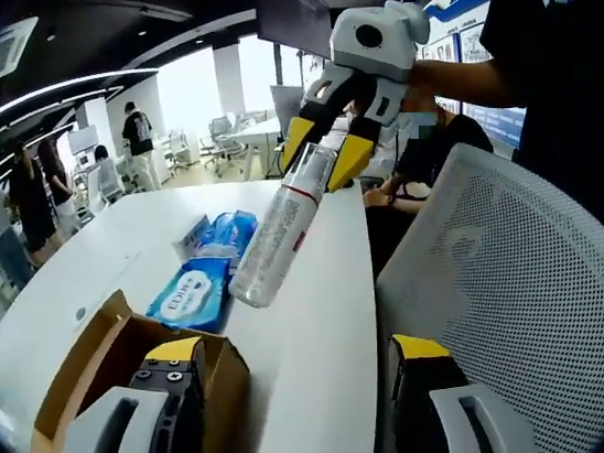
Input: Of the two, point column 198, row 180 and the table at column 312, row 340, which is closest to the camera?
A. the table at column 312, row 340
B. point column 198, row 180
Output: A
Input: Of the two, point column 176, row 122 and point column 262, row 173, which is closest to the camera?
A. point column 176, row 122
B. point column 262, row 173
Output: B
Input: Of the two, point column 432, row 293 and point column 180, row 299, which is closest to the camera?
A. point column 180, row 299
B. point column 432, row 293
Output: B
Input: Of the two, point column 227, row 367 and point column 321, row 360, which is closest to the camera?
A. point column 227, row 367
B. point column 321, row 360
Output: A
